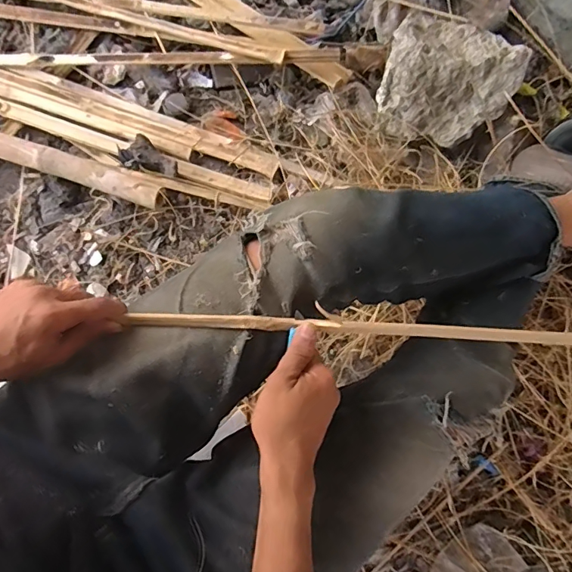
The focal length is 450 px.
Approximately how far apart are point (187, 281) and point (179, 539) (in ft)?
0.77

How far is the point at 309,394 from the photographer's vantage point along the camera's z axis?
0.40 metres

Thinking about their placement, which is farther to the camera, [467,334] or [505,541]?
[505,541]

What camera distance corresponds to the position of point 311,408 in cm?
39.7

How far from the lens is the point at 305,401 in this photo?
0.40 meters

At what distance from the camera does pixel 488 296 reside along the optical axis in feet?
1.97

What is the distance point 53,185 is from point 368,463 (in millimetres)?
677

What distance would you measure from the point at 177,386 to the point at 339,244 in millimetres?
209

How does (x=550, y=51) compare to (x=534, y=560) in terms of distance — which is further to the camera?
(x=550, y=51)

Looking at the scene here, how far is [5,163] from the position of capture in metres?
0.78

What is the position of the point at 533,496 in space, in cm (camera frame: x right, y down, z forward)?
(37.1, 31.7, 68.1)

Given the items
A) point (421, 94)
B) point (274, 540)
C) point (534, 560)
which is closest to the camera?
point (274, 540)

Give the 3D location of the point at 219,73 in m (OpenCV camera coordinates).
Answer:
(-0.119, -0.379, 0.809)

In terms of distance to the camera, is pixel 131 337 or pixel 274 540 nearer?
pixel 274 540

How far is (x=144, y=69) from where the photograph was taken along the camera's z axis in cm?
80.3

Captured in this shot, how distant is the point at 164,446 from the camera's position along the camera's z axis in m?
0.43

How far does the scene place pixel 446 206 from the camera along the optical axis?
539mm

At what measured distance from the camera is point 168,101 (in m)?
0.80

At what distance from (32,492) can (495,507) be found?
62.5 centimetres

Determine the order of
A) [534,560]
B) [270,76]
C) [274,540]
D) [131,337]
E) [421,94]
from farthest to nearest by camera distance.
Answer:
1. [270,76]
2. [421,94]
3. [534,560]
4. [131,337]
5. [274,540]

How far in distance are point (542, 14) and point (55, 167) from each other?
88.5 cm

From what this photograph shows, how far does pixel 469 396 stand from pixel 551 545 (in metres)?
0.34

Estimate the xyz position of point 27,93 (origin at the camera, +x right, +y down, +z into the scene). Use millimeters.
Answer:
(-446, -332, 783)
